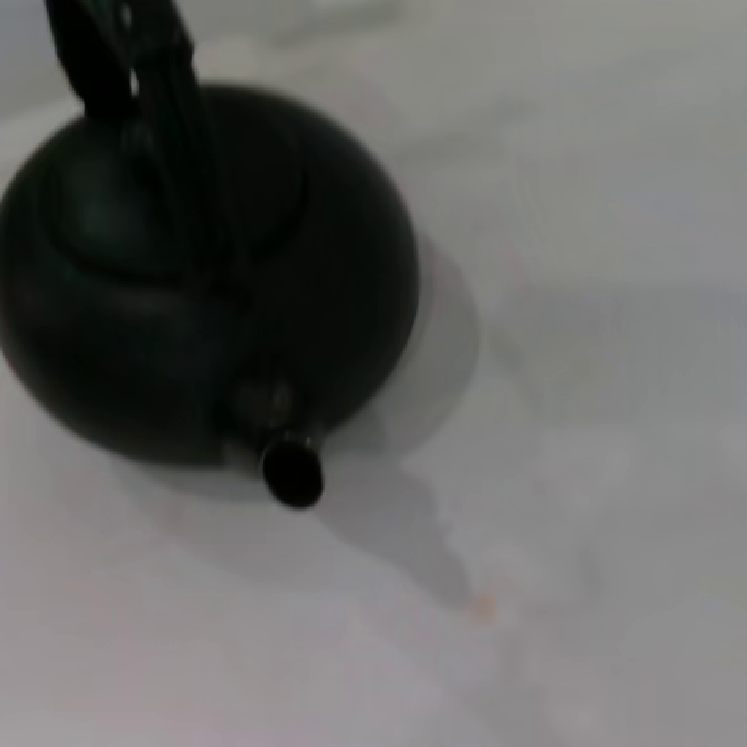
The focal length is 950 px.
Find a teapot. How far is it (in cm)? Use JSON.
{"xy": [205, 251], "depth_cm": 24.5}
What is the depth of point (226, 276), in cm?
25.5
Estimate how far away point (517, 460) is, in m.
0.32
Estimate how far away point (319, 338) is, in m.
0.28
